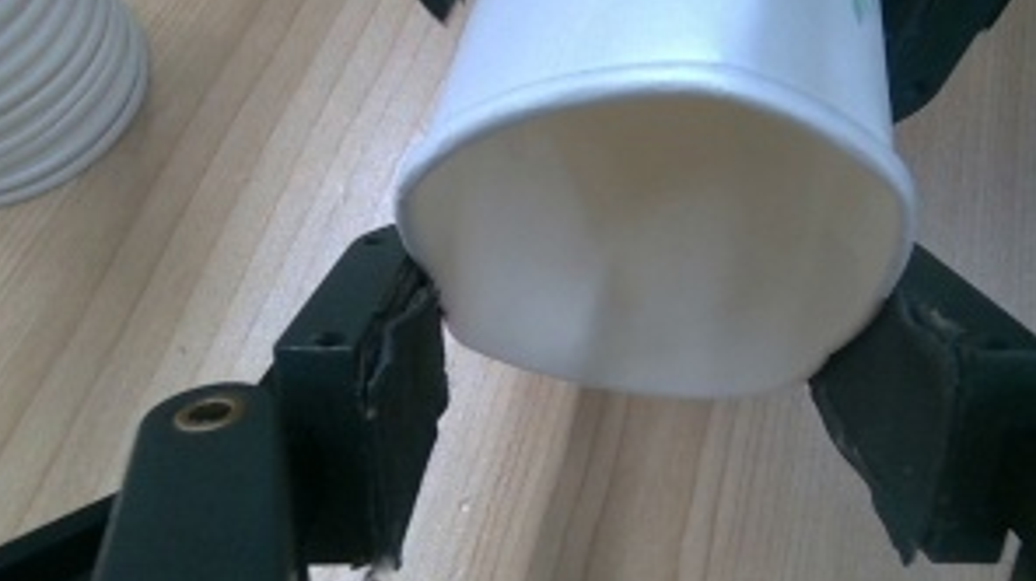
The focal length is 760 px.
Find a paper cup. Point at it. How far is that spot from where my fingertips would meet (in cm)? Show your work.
Where the fingertips would meet: at (648, 304), depth ≈ 11.2 cm
Paper cup: at (656, 134), depth ≈ 7.2 cm
Forward = object depth − fingertip depth = 7.2 − 11.2 = -4.0 cm
Right of the fingertips ≈ -0.3 cm
Down from the fingertips ≈ -1.7 cm
Total distance = √(forward² + right² + down²) = √((-4.0)² + (-0.3)² + (-1.7)²) = 4.4 cm
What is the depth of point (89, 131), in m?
0.18
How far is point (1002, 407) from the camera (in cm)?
7.6
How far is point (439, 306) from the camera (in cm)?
9.5
